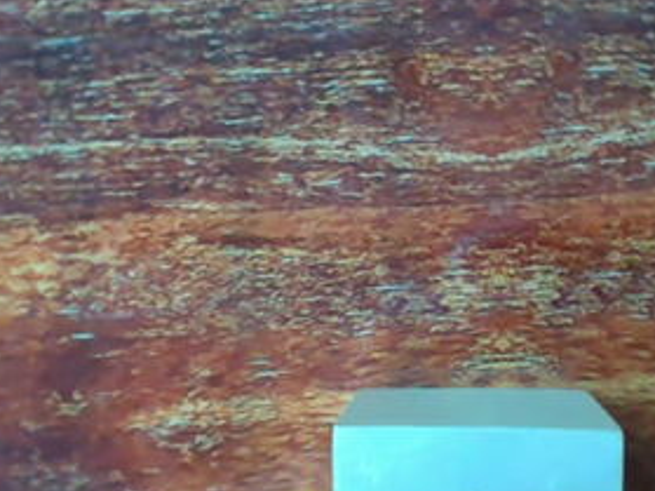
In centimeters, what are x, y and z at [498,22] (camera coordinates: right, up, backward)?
(4.3, 5.6, -26.7)

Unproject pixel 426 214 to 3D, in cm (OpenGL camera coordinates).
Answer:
(2.5, 0.8, -26.9)

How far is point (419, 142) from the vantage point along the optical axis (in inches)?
10.61

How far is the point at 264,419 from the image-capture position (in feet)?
0.897

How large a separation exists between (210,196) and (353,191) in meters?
0.036

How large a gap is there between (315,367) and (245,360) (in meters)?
0.018

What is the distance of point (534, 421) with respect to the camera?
0.593 ft

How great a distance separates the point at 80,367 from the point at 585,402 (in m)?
0.134

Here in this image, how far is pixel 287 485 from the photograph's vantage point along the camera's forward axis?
0.894 ft

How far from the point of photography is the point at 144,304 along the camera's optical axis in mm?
277

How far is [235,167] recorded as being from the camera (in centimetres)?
27.4

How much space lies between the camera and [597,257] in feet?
0.864

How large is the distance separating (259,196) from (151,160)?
1.10 inches

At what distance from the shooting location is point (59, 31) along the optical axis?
279 millimetres

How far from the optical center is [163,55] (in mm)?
276

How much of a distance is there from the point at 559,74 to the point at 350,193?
2.40 inches

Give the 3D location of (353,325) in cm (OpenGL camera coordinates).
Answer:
(0.6, -2.0, -27.1)
